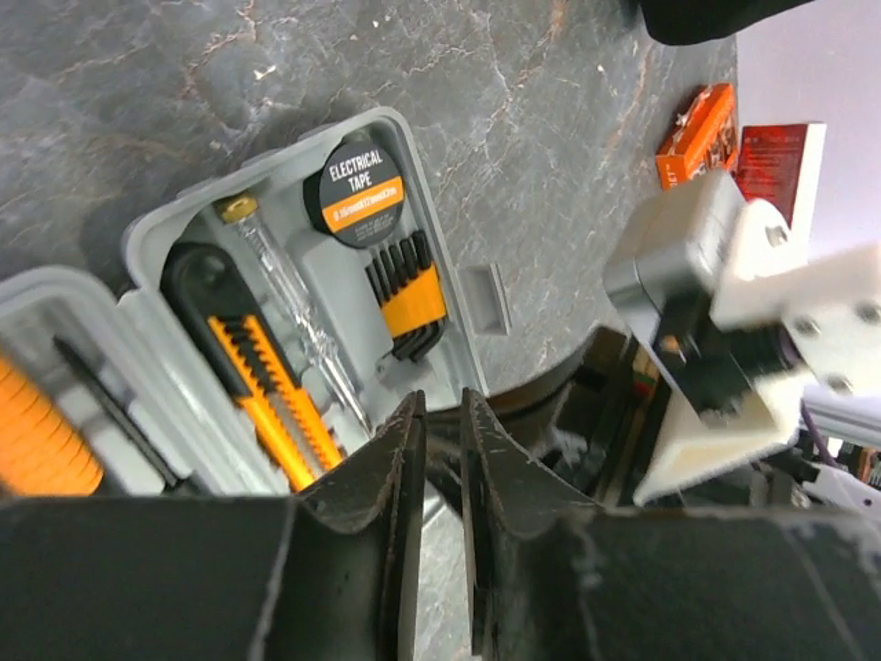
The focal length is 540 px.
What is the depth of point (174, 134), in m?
0.182
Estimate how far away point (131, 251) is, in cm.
16.0
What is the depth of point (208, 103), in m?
0.188
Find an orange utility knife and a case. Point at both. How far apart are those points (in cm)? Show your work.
Orange utility knife: at (207, 289), depth ≈ 18.0 cm
Case: at (132, 338), depth ≈ 16.5 cm
Gap across the image ≈ 2.3 cm
Depth gap = 18.0 - 16.5 = 1.5 cm
Straight-line distance = sqrt(gap across the image^2 + depth gap^2) = sqrt(2.3^2 + 1.5^2) = 2.7 cm
